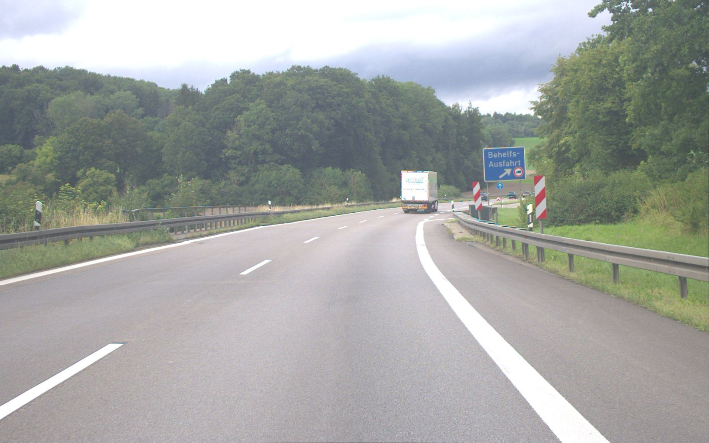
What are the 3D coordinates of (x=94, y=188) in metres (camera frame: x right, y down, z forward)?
(-8.29, -0.90, 40.71)

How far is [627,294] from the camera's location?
19230 mm

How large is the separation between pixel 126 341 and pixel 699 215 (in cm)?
2827

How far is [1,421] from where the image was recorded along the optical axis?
855 centimetres

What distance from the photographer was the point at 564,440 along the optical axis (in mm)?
8050

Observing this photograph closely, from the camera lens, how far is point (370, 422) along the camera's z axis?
8.66m

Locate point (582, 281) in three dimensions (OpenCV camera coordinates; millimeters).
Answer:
(4262, 1175, 23403)

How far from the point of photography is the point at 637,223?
1718 inches

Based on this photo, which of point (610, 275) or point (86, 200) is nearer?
point (610, 275)

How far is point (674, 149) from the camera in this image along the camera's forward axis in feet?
108

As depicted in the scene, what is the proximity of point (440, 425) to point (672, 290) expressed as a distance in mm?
11849

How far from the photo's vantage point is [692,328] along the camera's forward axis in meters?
14.8

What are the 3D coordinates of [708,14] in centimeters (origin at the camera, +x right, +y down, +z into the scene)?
(838, -474, 2981)

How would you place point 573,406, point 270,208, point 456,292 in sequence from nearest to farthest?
point 573,406
point 456,292
point 270,208

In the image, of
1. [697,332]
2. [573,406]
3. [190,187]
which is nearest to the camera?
[573,406]

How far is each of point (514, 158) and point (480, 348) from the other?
6369 centimetres

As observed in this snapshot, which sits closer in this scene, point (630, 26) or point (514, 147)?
point (630, 26)

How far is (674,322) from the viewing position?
15593 millimetres

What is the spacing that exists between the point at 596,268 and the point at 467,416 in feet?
59.1

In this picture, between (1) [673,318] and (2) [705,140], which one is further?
(2) [705,140]

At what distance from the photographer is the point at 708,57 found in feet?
94.7

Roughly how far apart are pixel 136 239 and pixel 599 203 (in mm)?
20189

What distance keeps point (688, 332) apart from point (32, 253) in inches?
600
